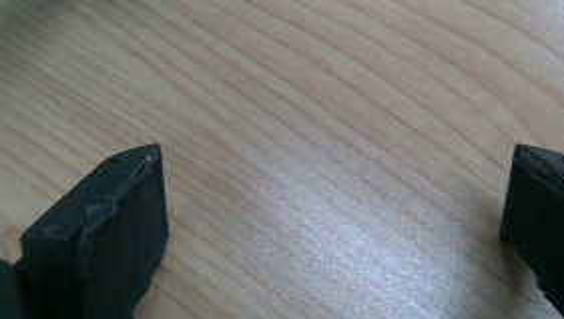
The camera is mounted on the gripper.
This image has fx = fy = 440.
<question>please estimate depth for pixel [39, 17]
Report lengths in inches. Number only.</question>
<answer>5.5</answer>
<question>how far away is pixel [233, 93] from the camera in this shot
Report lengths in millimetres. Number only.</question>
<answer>123</answer>
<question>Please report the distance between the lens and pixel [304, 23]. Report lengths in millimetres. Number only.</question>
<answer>134</answer>
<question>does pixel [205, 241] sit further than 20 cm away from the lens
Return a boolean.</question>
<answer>False</answer>
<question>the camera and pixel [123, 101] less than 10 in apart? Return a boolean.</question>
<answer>True</answer>
